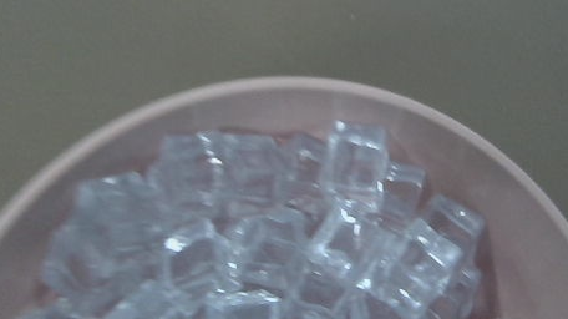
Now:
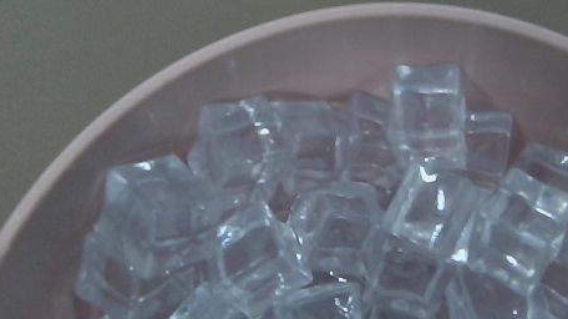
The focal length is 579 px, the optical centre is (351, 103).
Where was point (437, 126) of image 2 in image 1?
[360, 181]
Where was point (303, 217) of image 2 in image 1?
[240, 232]
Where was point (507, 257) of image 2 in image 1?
[400, 290]
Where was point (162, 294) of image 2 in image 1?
[114, 286]
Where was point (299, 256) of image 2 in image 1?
[233, 265]
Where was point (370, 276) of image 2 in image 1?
[290, 288]
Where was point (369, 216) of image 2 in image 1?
[295, 243]
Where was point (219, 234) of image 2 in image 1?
[168, 245]
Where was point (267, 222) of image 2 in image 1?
[209, 235]
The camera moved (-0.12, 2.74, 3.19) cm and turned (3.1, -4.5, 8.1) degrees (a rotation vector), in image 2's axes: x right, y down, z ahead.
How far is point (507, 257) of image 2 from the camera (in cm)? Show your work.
Match in image 1: (400, 290)
Lens distortion: small
Corrected for the turn = (400, 290) rotated by (-3.1, 4.5, -8.1) degrees = (477, 315)
Parallax in y = 315 - 257 = 58 px
Pixels from centre = 315 - 103 = 212 px
Depth = (focal length × move down - pixels from centre × move ahead) / parallax = (579 × 2.74 - 212 × 3.19) / 58 = (1586.46 - 676.28) / 58 = 910.18 / 58 = 15.7 cm
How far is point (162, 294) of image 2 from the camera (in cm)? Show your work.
Match in image 1: (114, 286)
Lens distortion: small
Corrected for the turn = (114, 286) rotated by (-3.1, 4.5, -8.1) degrees = (191, 344)
Parallax in y = 344 - 294 = 50 px
Pixels from centre = 344 - 103 = 241 px
Depth = (focal length × move down - pixels from centre × move ahead) / parallax = (579 × 2.74 - 241 × 3.19) / 50 = (1586.46 - 768.79) / 50 = 817.67 / 50 = 16.4 cm
